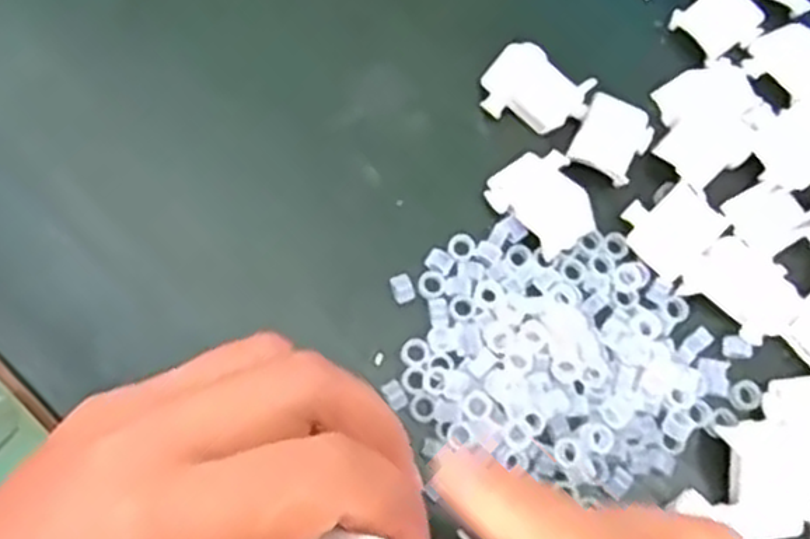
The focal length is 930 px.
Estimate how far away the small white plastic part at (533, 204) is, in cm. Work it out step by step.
Opposite edges: (510, 162), (570, 248)
Real size ≈ 3.5 cm
Apparent size = √((570 - 510)² + (248 - 162)²) = 105 px
Depth = focal length × real size / apparent size = 930 × 3.5 / 105 = 31.0 cm
